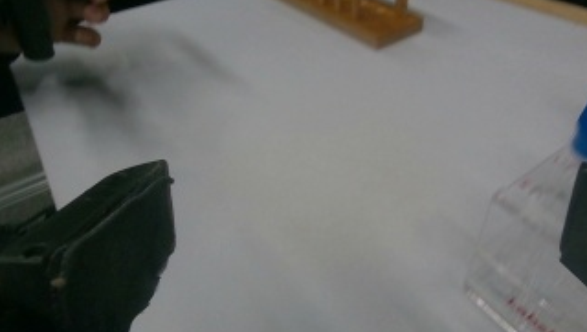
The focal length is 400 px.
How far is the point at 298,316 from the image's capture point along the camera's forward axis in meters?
0.204

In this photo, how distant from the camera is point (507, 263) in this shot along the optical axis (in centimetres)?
16.8

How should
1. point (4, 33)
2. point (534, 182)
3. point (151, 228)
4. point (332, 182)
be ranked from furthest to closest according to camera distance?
point (4, 33) > point (332, 182) > point (534, 182) > point (151, 228)

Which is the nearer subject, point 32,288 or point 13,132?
point 32,288

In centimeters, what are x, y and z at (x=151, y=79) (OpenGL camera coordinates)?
(-13.7, 8.4, -39.4)

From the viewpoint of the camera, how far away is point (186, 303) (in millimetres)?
217

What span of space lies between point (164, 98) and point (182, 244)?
17.1cm

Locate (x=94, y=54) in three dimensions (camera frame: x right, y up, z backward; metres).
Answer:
(-0.216, 0.123, -0.448)

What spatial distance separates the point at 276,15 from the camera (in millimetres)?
480

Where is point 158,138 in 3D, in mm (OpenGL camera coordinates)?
(-106, 22, -324)

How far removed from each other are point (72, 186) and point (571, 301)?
1.000 feet

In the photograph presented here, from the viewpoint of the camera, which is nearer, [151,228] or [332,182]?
[151,228]

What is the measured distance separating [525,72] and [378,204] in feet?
0.688

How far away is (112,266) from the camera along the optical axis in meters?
0.067

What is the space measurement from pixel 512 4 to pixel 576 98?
0.196 m

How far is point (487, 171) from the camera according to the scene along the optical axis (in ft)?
0.853

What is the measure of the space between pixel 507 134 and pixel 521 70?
0.331 ft

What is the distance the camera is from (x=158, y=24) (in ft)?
1.613

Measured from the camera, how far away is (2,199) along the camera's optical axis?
1.228m

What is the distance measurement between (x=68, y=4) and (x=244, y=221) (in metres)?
0.257

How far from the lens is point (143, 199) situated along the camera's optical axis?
75 mm

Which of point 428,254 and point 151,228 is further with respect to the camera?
point 428,254

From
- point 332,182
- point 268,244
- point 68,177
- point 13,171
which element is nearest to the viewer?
point 268,244
